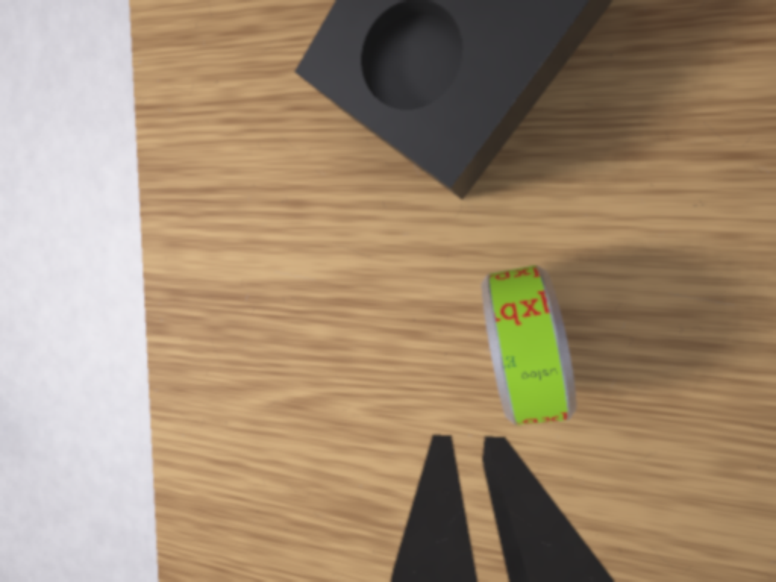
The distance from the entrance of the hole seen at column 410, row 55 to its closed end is 0.6 inches.
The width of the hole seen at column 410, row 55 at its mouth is 2.0 inches.
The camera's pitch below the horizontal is 74 degrees.
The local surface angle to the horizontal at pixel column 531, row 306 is 38 degrees.
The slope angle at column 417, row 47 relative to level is 0 degrees.
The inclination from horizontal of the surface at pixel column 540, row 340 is 15 degrees.
